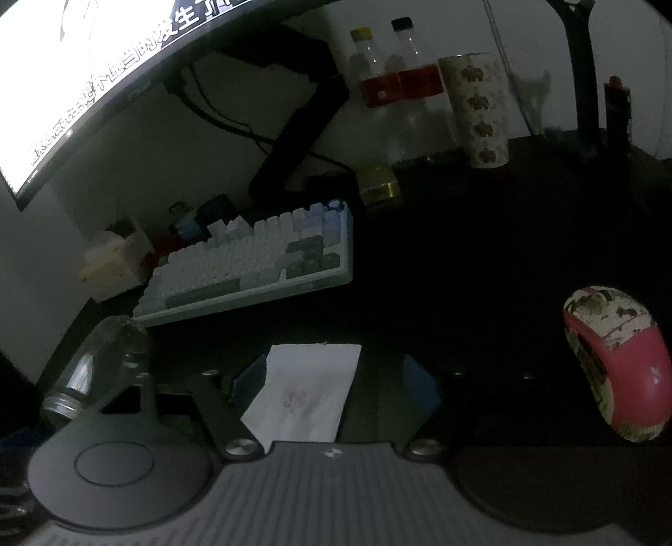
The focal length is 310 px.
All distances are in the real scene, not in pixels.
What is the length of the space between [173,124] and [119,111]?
264 mm

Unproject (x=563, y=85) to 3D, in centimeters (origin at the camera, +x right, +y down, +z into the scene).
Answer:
(42.2, -37.1, 37.0)

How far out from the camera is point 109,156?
1.553 ft

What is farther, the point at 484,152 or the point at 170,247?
the point at 170,247

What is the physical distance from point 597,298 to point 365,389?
0.178 metres

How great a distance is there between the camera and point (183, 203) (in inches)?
21.75

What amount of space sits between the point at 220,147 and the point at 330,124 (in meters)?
0.198

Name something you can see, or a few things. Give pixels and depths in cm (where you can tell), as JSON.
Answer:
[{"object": "red mouse", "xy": [613, 365]}, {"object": "dark desk", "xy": [462, 261], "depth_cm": 27.3}, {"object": "keyboard", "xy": [251, 269], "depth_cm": 33.7}, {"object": "folded white tissue", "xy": [306, 390], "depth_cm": 22.5}]

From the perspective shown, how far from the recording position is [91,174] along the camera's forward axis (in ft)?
1.610

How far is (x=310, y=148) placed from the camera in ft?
1.555

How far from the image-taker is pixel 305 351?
25.4cm

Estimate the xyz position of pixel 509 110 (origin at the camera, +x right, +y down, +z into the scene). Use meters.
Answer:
(0.303, -0.306, 0.421)

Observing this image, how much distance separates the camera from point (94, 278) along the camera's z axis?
1.473 ft

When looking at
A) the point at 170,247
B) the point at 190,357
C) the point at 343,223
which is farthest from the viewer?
the point at 170,247

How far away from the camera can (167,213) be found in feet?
1.850

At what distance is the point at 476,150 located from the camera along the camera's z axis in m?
0.353

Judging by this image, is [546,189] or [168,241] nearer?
[546,189]

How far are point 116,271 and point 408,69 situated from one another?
22.32 inches
